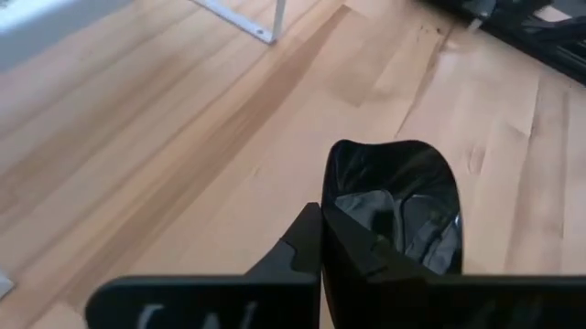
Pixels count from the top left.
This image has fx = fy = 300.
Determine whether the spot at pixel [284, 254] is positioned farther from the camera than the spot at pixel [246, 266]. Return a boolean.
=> false
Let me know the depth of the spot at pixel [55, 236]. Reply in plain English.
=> 198 millimeters from the camera.
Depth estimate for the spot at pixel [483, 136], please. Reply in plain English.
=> Looks like 336 millimeters.
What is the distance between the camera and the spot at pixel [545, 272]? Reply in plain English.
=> 265 millimeters or so.
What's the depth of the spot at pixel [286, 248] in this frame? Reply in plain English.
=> Its depth is about 71 millimeters.
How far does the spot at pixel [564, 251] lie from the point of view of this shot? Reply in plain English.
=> That's 281 millimeters.
